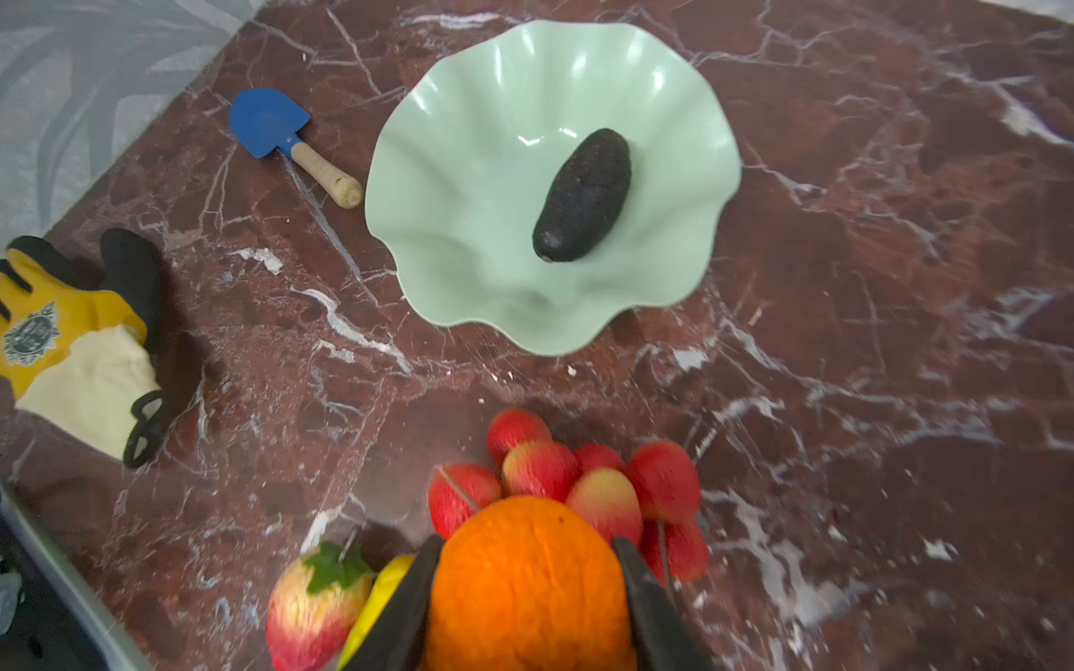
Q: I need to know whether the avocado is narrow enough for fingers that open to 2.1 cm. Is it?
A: no
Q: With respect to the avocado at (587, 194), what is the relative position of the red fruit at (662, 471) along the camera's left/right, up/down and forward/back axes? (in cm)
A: 2.7 cm right, 14.6 cm down, 5.3 cm back
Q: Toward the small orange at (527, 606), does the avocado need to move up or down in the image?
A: down
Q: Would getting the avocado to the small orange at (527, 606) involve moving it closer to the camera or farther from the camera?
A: closer
